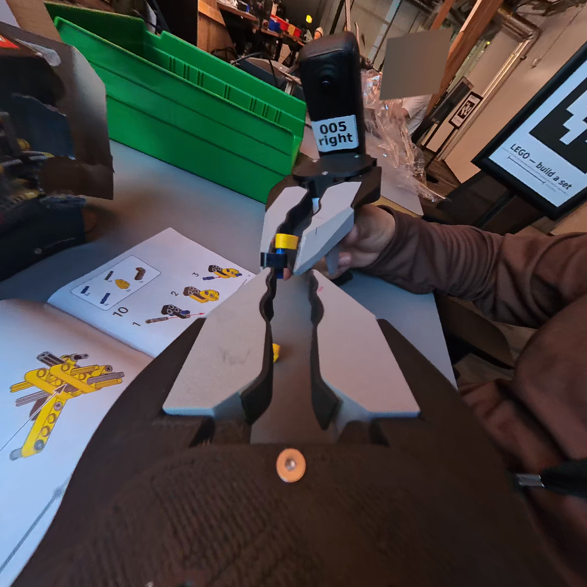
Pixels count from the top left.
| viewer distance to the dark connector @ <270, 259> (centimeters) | 14.8 |
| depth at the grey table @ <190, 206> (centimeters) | 28.9 |
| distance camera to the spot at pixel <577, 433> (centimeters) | 19.1 |
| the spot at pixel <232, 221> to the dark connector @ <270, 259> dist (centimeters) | 17.7 |
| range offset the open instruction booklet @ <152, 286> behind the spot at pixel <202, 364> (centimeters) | 12.3 |
